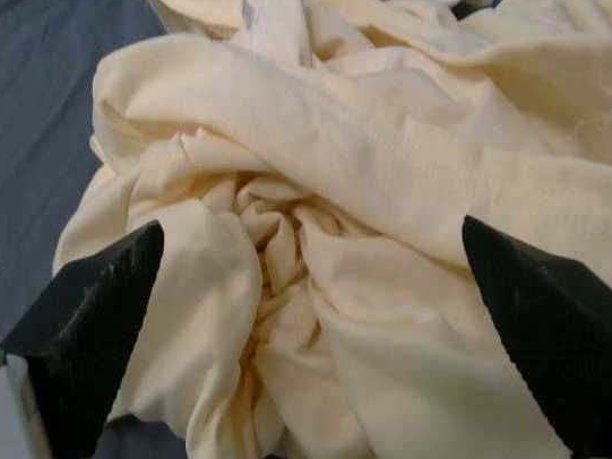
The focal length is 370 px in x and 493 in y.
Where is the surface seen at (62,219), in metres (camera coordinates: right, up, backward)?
(-0.210, 0.006, -0.303)

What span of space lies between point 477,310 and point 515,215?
3.2cm

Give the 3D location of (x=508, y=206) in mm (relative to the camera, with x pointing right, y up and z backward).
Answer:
(80, 7, -151)

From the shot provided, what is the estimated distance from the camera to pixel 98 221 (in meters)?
0.192

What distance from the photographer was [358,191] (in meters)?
0.159

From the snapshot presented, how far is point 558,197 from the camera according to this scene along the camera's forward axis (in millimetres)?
147

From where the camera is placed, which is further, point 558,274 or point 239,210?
point 239,210

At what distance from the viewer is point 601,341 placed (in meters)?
0.076

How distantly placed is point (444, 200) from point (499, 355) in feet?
0.165

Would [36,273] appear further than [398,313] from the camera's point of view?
Yes

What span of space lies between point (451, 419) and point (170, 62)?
6.93 inches

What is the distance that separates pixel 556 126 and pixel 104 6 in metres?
0.542

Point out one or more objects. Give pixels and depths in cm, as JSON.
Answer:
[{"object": "bunched cloth", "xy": [308, 189], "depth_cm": 16.3}]

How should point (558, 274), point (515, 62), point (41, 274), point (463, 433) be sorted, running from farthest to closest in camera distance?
point (41, 274) → point (515, 62) → point (463, 433) → point (558, 274)

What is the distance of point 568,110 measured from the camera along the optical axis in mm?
183

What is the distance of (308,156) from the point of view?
0.520ft

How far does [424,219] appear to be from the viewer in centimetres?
15.6

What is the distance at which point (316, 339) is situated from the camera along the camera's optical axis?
15.9cm
